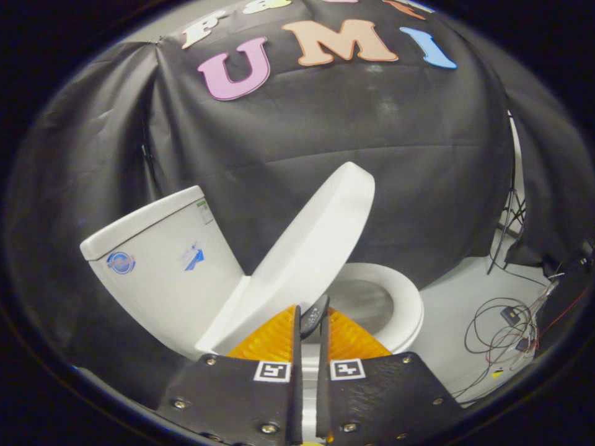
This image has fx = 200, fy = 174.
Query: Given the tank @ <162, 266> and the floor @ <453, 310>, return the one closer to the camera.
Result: tank
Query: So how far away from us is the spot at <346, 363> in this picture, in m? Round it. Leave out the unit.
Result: 0.06
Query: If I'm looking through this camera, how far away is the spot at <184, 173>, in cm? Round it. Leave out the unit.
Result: 66
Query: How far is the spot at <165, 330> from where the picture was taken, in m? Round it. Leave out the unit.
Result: 0.29
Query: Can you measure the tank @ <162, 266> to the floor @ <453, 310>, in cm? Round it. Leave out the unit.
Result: 90
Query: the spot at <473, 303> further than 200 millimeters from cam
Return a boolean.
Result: true
